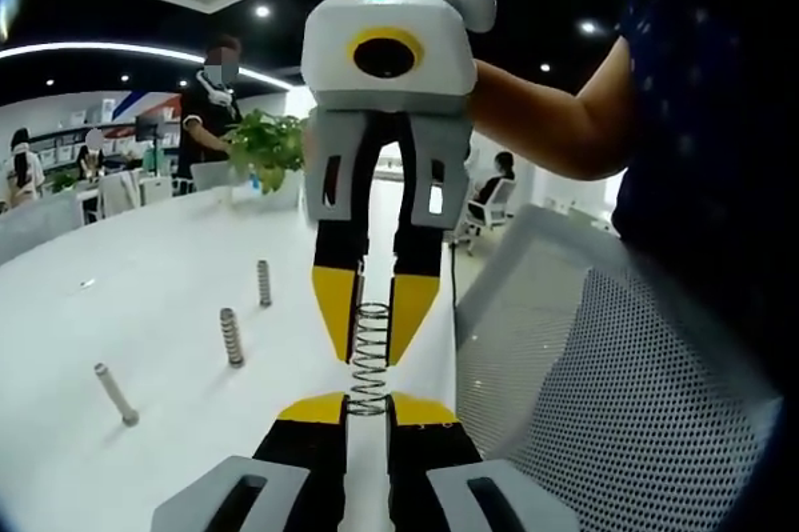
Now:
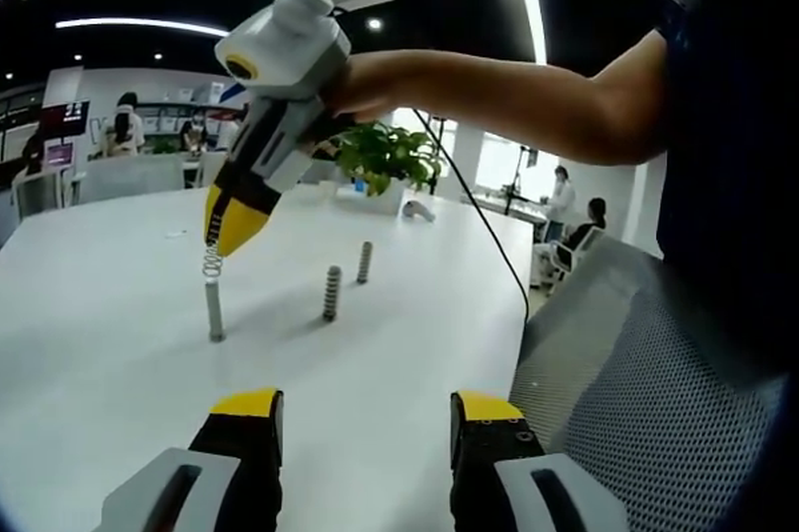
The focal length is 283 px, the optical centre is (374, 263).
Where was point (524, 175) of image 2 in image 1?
hidden
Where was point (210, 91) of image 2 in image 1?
[101, 109]
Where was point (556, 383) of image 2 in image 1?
[505, 374]
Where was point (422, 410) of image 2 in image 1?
[365, 452]
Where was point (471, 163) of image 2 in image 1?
hidden
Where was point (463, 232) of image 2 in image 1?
[370, 213]
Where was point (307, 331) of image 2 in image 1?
[219, 384]
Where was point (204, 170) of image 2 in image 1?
[104, 196]
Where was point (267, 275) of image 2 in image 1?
[167, 319]
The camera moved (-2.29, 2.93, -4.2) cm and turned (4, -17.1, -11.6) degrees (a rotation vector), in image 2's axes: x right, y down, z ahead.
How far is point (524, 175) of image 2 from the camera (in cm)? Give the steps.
Same point in image 1: hidden, so can't triangulate
Depth by eye ~ 342.6 cm
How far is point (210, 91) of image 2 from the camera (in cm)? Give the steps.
Same point in image 1: (101, 109)
Lens distortion: too large to triangulate
Depth by eye ~ 380.3 cm
